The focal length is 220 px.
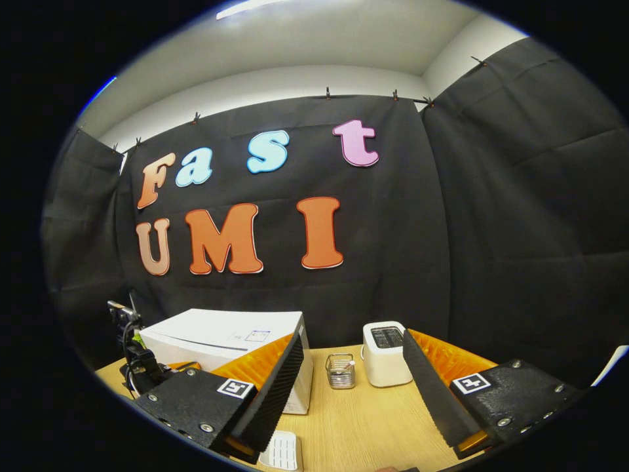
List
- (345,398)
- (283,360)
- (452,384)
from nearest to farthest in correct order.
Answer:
(452,384) → (283,360) → (345,398)

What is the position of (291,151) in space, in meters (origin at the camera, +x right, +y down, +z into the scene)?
(-0.106, -0.404, 0.818)

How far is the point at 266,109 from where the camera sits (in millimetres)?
847

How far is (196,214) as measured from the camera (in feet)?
2.644

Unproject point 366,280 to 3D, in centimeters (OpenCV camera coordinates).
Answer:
(19.4, 19.1, 75.8)

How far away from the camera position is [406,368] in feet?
1.227

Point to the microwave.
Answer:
[222, 331]

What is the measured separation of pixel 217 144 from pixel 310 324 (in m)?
0.986

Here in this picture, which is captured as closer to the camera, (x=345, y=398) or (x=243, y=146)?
(x=345, y=398)

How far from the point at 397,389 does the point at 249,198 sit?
0.881 m

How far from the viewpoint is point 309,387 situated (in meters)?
0.413

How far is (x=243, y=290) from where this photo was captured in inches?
30.50

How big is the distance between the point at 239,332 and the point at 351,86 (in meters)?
1.426

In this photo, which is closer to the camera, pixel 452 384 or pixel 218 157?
pixel 452 384

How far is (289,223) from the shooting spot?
0.787m

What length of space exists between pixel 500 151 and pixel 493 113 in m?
0.194

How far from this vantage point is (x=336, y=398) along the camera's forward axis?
37.5 centimetres

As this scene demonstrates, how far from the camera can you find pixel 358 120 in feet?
2.721
